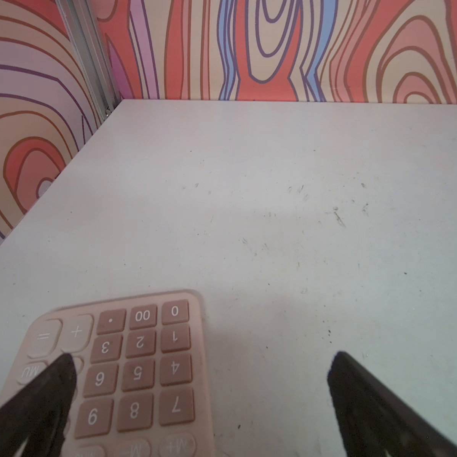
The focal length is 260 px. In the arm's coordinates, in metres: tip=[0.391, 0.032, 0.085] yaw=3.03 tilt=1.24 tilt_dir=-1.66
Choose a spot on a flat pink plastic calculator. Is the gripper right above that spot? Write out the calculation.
Flat pink plastic calculator: pixel (142, 372)
Going straight down, the gripper lands at: (206, 407)
Error right in the image ≈ -0.036 m
Error up in the image ≈ 0.018 m
Image right, in the arm's axes = (cos(yaw), sin(yaw)) = (cos(3.03), sin(3.03)) = (-0.994, 0.111)
Image up, in the arm's axes = (-sin(yaw), cos(yaw)) = (-0.111, -0.994)
Move = error right × image right + error up × image up = -0.036 × (-0.994, 0.111) + 0.018 × (-0.111, -0.994) = (0.034, -0.022) m
New position = tip + move = (0.391, 0.032) + (0.034, -0.022) = (0.425, 0.010) m
Distance to move = √(0.034² + (-0.022)²) = 0.040 m
Lined up (within 0.02 m)? 0.040 ≥ 0.02, so no
